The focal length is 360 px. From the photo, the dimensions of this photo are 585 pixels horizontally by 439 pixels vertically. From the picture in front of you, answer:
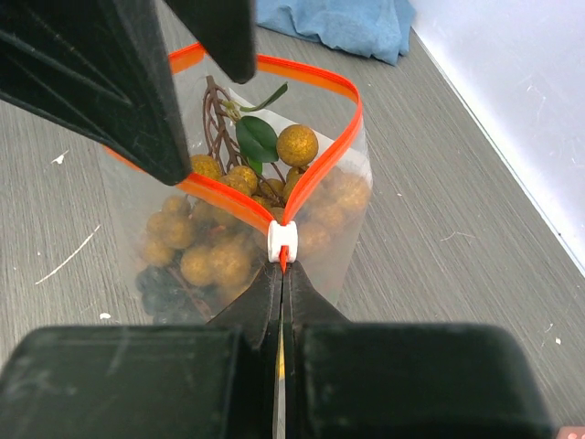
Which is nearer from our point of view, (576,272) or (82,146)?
(82,146)

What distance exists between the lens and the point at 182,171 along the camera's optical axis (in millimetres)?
133

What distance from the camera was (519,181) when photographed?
0.549 metres

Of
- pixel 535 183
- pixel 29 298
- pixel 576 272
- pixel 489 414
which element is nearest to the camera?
pixel 489 414

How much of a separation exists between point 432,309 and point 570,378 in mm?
180

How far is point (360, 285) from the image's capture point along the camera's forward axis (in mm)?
411

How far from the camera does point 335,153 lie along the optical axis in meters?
0.172

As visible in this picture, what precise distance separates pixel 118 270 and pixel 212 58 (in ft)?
0.855

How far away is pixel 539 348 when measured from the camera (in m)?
0.424

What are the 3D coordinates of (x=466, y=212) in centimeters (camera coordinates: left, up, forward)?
(-24.8, 1.5, 49.5)

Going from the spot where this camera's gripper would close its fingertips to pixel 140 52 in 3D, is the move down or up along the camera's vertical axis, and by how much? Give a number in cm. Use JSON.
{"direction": "up", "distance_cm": 6.3}

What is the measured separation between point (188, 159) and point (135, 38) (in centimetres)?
4.8

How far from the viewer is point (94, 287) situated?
349 millimetres

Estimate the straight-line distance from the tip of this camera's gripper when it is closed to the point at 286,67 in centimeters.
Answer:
14.0

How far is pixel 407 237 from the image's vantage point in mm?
455

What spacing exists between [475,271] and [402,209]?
11.9cm

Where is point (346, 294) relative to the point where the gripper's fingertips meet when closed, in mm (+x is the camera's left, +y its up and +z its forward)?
(-69, -61, 254)

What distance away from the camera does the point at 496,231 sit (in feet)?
1.612

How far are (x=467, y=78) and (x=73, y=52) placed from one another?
0.668 metres

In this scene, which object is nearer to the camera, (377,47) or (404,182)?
(404,182)

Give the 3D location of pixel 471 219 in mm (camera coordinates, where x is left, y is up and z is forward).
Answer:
(-253, 6, 492)

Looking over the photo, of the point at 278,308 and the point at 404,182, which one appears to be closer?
the point at 278,308

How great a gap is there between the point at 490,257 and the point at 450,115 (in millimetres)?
247

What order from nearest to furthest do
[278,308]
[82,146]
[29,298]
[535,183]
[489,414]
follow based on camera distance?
[489,414], [278,308], [29,298], [82,146], [535,183]

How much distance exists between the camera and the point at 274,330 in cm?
8.1

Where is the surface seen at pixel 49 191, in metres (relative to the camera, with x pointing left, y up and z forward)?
(0.256, 0.035, 0.382)

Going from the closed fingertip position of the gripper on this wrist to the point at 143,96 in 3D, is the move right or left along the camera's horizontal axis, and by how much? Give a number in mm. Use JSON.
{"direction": "left", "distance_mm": 41}
